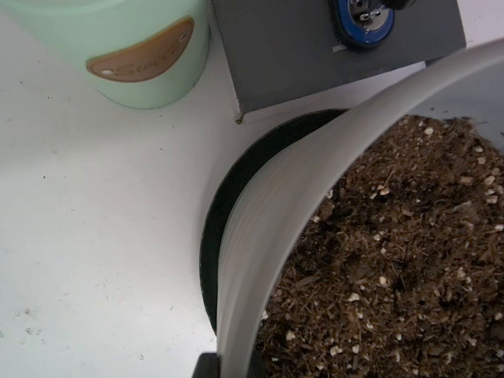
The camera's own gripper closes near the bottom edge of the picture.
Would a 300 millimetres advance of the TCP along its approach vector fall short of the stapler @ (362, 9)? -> No.
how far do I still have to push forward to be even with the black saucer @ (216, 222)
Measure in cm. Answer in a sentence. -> The approach-axis offset between the TCP and the black saucer @ (216, 222) is 14.5 centimetres.
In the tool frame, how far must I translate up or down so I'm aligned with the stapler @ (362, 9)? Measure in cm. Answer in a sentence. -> The gripper's vertical error to the stapler @ (362, 9), expressed in its own frame, is 10.6 centimetres up.
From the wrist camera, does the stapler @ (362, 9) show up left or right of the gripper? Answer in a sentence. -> With the gripper as reference, the stapler @ (362, 9) sits to the right.
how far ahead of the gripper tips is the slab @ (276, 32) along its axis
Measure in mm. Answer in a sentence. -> The slab @ (276, 32) lies ahead of the gripper tips, along the gripper axis, by 163 millimetres.
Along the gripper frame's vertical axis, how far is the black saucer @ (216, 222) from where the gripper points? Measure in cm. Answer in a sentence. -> The up/down move of the end effector in its own frame that lines it up with the black saucer @ (216, 222) is 3.5 centimetres down.
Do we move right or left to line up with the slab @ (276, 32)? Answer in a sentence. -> To grasp the slab @ (276, 32), the jaws have to slide right.
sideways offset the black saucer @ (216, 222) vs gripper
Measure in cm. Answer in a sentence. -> The lateral offset of the black saucer @ (216, 222) from the gripper fingertips is 1.2 centimetres left.
